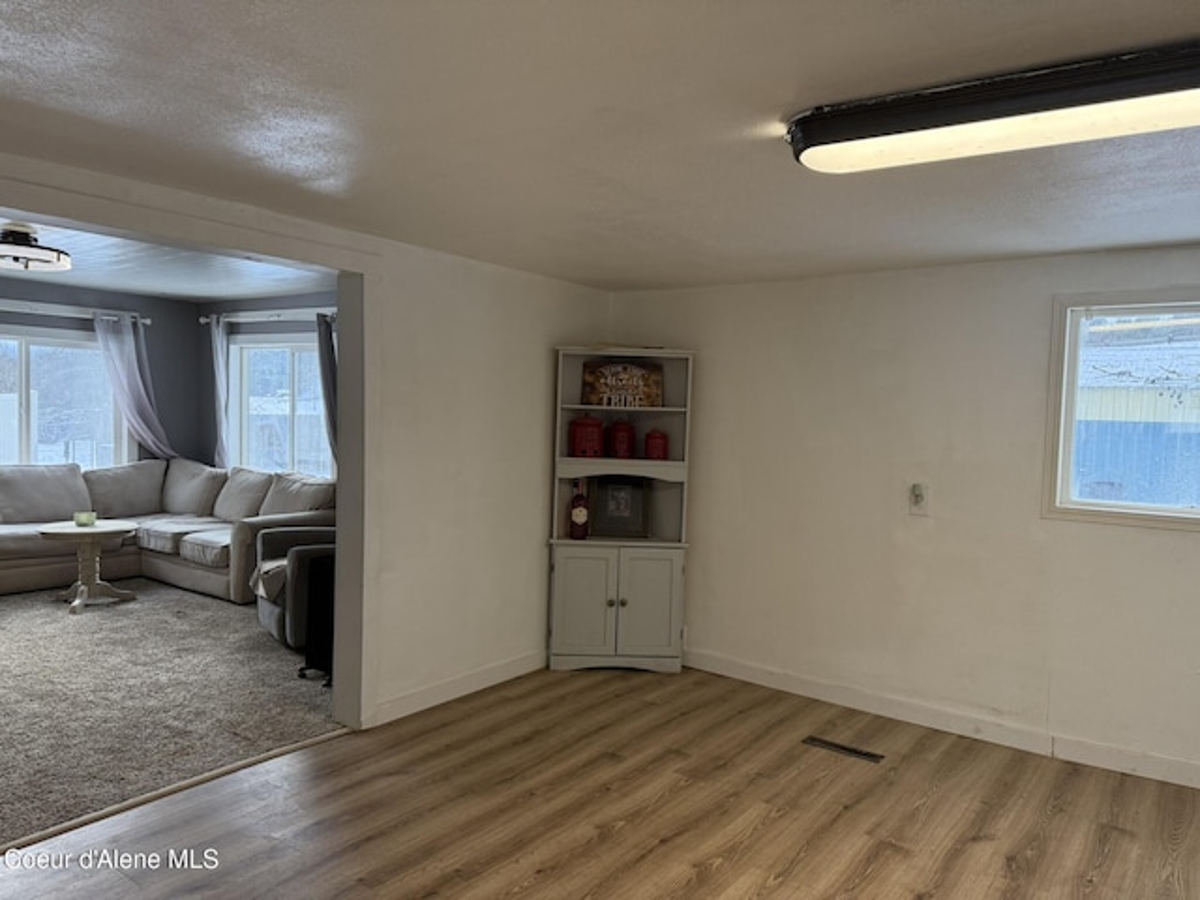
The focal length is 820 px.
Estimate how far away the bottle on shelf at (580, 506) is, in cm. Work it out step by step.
Endpoints: (578, 479), (578, 540)
True size ≈ 35.3 cm
Size in the image = 540 - 479 = 61 px
Depth = focal length × true size / size in the image = 820 × 35.3 / 61 = 474.5 cm
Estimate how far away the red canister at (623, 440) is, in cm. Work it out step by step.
Endpoints: (621, 420), (621, 458)
True size ≈ 22.1 cm
Size in the image = 458 - 420 = 38 px
Depth = focal length × true size / size in the image = 820 × 22.1 / 38 = 476.9 cm
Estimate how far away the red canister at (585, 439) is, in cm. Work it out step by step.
Endpoints: (585, 415), (585, 458)
True size ≈ 24.6 cm
Size in the image = 458 - 415 = 43 px
Depth = focal length × true size / size in the image = 820 × 24.6 / 43 = 469.1 cm
